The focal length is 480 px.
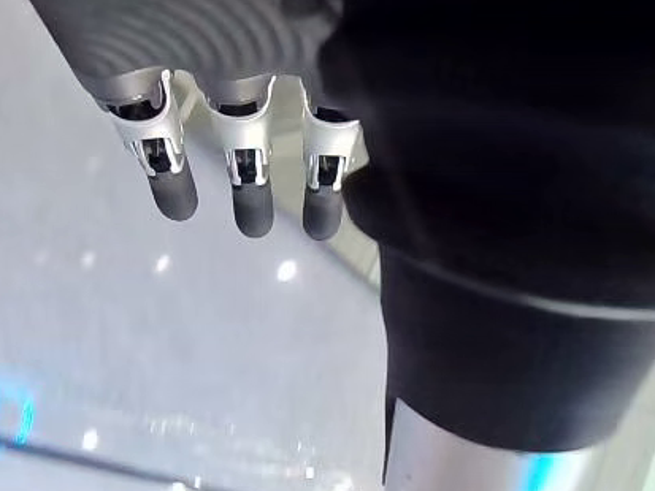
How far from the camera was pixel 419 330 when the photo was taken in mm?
66

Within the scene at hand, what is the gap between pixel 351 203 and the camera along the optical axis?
0.07m

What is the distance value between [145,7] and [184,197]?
13.3cm

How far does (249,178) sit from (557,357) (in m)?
0.15

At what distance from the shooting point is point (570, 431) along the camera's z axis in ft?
0.20

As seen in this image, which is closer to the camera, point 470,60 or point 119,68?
point 470,60

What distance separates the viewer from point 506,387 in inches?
2.41

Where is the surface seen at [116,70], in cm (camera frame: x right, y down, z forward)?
(-3.3, -2.8, 8.0)

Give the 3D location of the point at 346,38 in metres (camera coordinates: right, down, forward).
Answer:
(0.002, -0.022, 0.055)

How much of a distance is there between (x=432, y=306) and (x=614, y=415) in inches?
1.12

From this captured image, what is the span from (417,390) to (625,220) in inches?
1.43

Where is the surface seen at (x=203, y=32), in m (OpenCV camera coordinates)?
(-0.017, -0.029, 0.069)

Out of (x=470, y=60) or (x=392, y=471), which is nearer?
(x=470, y=60)

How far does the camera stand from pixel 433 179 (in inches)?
2.19

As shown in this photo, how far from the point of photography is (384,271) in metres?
0.07

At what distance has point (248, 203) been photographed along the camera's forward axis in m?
0.19

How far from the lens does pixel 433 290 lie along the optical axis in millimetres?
62

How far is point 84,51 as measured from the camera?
7.8cm

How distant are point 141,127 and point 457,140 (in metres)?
0.12

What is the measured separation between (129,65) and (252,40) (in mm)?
23
